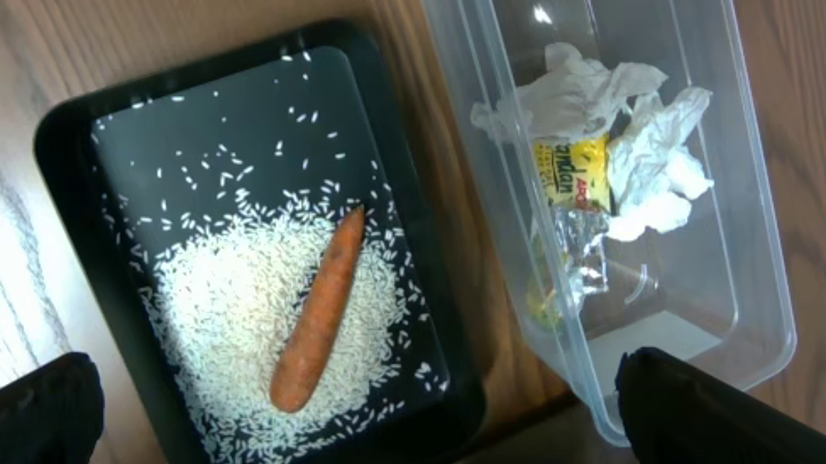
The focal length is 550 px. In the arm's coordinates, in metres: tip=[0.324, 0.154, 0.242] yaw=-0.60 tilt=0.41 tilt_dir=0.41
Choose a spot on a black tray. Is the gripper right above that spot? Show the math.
Black tray: at (143, 126)
Spot straight below the gripper: (261, 194)
Gap right in the image: about -0.068 m
Gap up in the image: about 0.041 m
Image right, in the arm's axes = (cos(yaw), sin(yaw)) = (cos(-0.60), sin(-0.60)) = (0.825, -0.565)
Image up, in the arm's axes = (-sin(yaw), cos(yaw)) = (0.565, 0.825)
Move = gap right * image right + gap up * image up = -0.068 * (0.825, -0.565) + 0.041 * (0.565, 0.825) = (-0.033, 0.072) m
Goal = tip + move = (0.324, 0.154) + (-0.033, 0.072) = (0.291, 0.226) m
Distance to move = sqrt((-0.033)^2 + 0.072^2) = 0.079 m
Lined up (within 0.02 m)? 0.079 >= 0.02, so no
